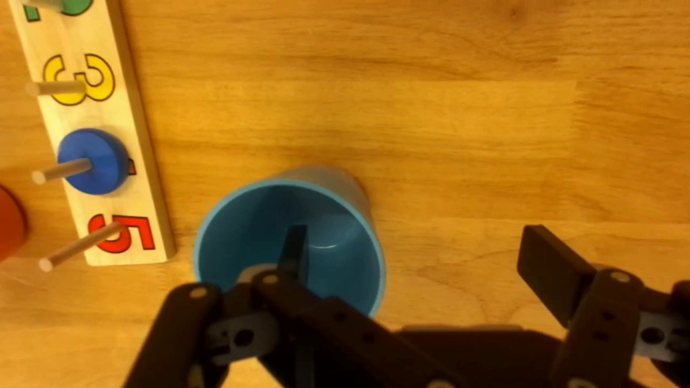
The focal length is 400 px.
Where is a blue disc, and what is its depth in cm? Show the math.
Position in the image: (89, 143)
Opposite edges: (79, 129), (109, 192)
Size in the image = √((109 − 79)² + (192 − 129)²) = 70 px
Actual size ≈ 3.7 cm
Distance = focal length × actual size / size in the image = 400 × 3.7 / 70 = 21.1 cm
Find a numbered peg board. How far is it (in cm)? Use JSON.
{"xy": [75, 46], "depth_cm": 21.3}
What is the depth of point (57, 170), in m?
0.199
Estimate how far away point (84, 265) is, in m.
0.265
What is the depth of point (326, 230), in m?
0.236
